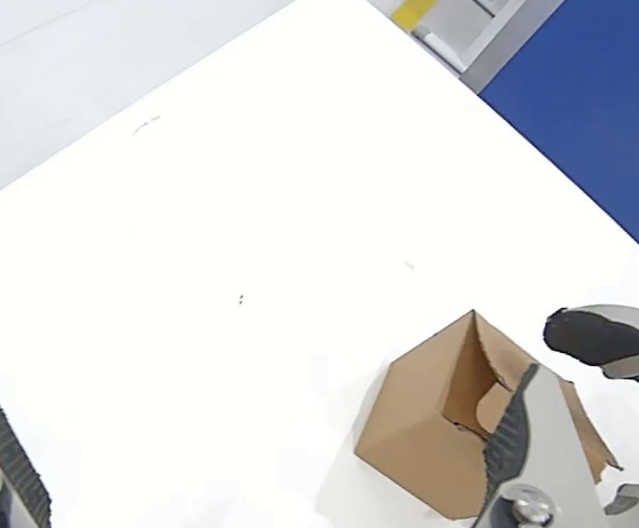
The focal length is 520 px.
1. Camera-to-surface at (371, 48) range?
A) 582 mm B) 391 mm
A) 582 mm
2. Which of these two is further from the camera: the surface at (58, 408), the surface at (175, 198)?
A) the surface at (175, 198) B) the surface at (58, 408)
A) the surface at (175, 198)
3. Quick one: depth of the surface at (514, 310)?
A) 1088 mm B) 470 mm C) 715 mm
B) 470 mm
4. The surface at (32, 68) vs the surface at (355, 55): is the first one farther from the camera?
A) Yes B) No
A) Yes
